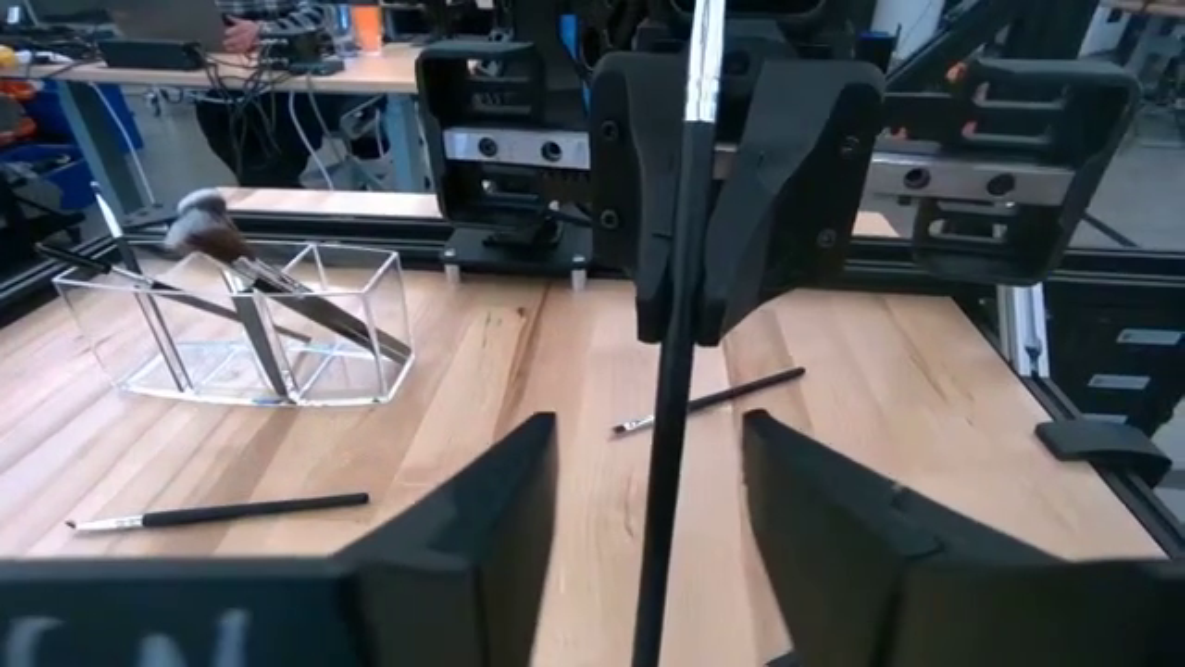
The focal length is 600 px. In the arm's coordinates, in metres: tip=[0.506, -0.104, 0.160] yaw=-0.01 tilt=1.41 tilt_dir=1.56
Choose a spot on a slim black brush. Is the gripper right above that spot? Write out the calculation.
Slim black brush: pixel (682, 319)
Where the gripper would land: (652, 443)
Error right in the picture ≈ 0.004 m
Error up in the picture ≈ 0.005 m
Picture right, in the arm's axes = (cos(yaw), sin(yaw)) = (cos(-0.01), sin(-0.01)) = (1.000, -0.010)
Picture up, in the arm's axes = (-sin(yaw), cos(yaw)) = (0.010, 1.000)
Move = error right × picture right + error up × picture up = 0.004 × (1.000, -0.010) + 0.005 × (0.010, 1.000) = (0.004, 0.005) m
New position = tip + move = (0.506, -0.104) + (0.004, 0.005) = (0.510, -0.099) m
Length of the move = √(0.004² + 0.005²) = 0.006 m
Lined up (within 0.02 m)? 0.006 < 0.02, so yes
